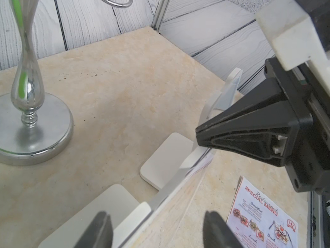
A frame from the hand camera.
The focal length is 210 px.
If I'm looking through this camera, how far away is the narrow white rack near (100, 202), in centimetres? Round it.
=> 34
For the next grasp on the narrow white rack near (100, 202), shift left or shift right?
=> left
